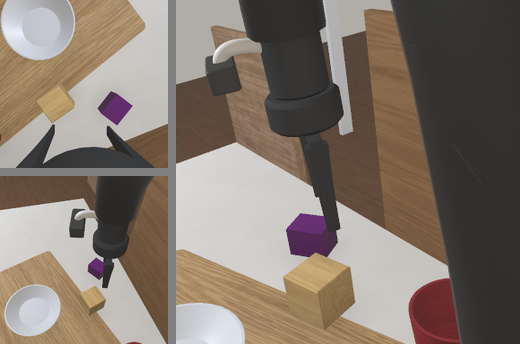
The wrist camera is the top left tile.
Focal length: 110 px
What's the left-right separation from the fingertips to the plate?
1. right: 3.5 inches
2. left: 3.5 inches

2

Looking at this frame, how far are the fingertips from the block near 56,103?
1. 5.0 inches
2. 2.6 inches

2

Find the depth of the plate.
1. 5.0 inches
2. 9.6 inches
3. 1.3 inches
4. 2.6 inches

2

